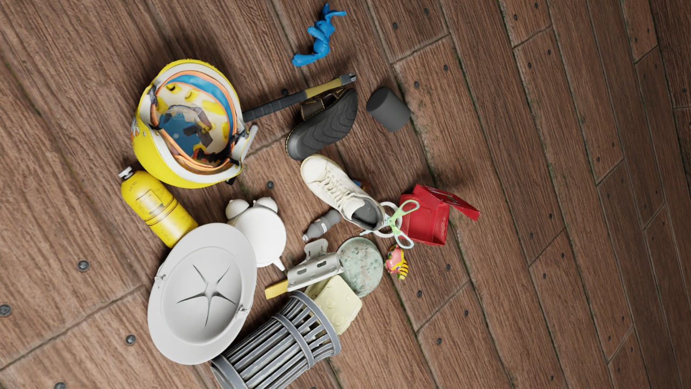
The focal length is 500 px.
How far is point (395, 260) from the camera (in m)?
1.278
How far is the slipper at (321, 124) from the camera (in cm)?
114.2
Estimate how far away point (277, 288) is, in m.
1.106
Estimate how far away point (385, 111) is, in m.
1.230
